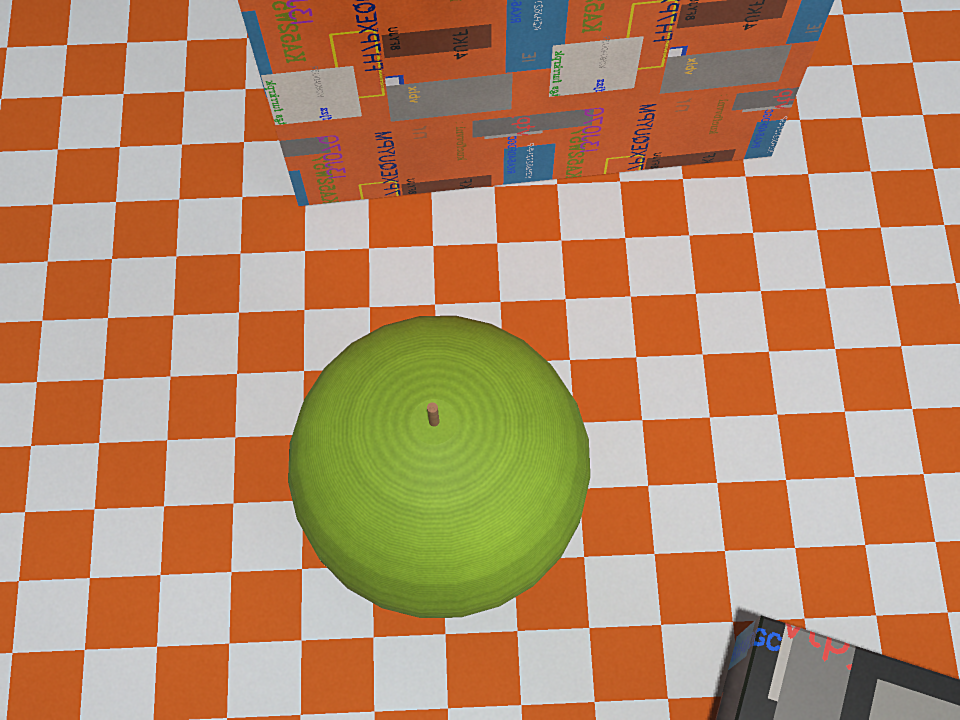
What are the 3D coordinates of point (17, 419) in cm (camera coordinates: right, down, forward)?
(-13.8, 1.8, 38.0)

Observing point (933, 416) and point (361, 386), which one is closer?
point (361, 386)

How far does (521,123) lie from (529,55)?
0.111ft

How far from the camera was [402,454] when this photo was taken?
0.300 metres

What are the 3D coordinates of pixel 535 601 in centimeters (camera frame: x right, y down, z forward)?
(1.6, 6.8, 35.9)

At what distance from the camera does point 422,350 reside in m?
0.313

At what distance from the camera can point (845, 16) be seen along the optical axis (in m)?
0.430

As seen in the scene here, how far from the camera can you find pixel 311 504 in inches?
12.31

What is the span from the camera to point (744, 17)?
33.7cm

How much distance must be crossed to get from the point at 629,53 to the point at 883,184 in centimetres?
11.0

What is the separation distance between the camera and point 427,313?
391 millimetres

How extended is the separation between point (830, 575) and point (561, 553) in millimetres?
87

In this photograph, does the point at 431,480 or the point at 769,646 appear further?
the point at 769,646

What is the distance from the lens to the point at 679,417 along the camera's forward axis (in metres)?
0.378

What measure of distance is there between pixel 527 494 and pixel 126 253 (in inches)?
6.62

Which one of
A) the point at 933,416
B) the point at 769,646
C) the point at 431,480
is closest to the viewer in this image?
the point at 431,480

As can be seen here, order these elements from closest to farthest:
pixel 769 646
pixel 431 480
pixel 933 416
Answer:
1. pixel 431 480
2. pixel 769 646
3. pixel 933 416

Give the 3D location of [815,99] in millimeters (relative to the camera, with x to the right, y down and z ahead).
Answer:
(110, -85, 418)

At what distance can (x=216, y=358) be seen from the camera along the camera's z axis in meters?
0.386

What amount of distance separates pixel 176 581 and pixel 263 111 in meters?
0.156

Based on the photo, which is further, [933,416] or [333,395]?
[933,416]

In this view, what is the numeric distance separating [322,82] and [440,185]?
0.228 feet

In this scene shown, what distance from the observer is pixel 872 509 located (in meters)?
0.368
